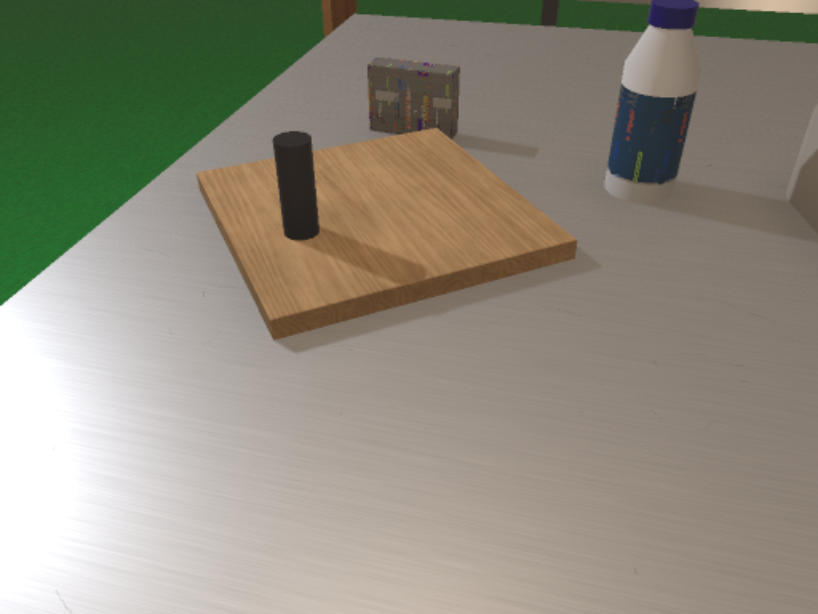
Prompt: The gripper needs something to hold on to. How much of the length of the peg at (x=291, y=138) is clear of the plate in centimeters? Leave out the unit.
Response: 6

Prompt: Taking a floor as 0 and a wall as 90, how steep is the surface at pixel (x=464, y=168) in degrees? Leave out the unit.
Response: 0

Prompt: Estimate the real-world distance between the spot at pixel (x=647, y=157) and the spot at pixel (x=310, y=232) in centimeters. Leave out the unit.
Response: 24

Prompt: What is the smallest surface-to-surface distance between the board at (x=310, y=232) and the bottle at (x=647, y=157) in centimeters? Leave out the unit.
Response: 8

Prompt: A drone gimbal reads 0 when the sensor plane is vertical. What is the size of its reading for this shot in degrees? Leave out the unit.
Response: 36

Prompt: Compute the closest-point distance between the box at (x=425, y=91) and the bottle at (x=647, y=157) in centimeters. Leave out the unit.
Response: 14

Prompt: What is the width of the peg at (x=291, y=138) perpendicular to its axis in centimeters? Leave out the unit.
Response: 2

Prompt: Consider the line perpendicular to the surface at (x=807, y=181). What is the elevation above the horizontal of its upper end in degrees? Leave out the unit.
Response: 0

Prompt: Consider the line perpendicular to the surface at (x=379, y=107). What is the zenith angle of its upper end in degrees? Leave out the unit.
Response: 90

